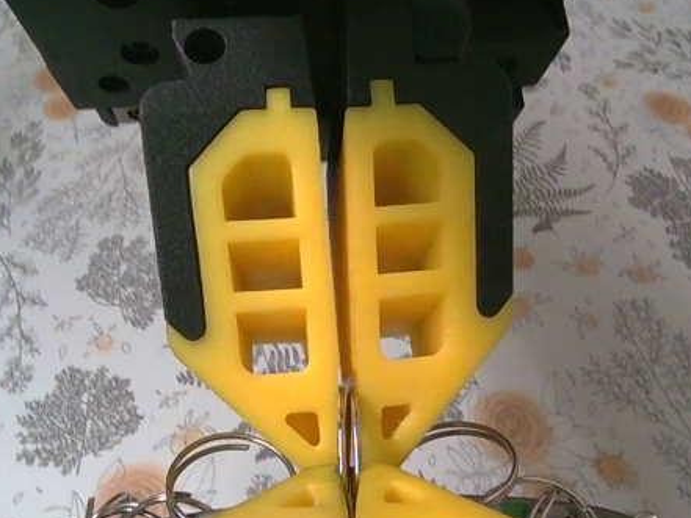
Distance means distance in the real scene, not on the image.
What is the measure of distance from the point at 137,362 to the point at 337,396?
271 mm

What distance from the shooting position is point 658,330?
1.195ft

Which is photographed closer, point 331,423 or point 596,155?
point 331,423

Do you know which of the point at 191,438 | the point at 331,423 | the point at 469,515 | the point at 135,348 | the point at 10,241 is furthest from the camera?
the point at 10,241

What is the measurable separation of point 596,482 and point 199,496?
19.7 centimetres

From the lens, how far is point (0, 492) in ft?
0.955

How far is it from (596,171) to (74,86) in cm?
40.7

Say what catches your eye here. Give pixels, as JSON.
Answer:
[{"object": "keyring wire", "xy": [345, 440]}]

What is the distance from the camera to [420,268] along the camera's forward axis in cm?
10.5

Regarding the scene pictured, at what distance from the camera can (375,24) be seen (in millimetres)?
93

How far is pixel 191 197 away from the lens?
9.1 cm

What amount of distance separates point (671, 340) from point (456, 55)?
32.8 cm

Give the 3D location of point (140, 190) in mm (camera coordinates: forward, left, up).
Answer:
(419, 141, 47)

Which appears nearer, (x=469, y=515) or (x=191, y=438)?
(x=469, y=515)

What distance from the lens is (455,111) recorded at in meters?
0.094

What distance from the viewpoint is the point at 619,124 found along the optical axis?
0.483 meters

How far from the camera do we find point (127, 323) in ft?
1.157

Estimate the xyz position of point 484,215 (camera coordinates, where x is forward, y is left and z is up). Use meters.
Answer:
(0.096, -0.022, 0.007)
